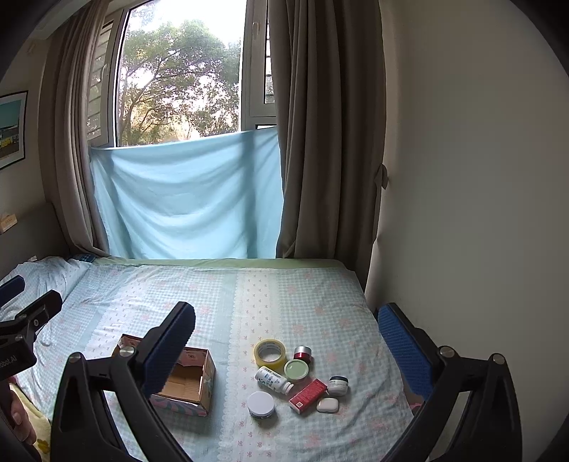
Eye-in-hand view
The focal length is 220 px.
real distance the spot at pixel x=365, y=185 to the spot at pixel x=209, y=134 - 86.3 centimeters
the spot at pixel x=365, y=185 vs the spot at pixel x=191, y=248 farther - the spot at pixel x=191, y=248
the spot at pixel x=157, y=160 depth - 103.8 centimeters
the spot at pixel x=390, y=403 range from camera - 44.4 centimeters
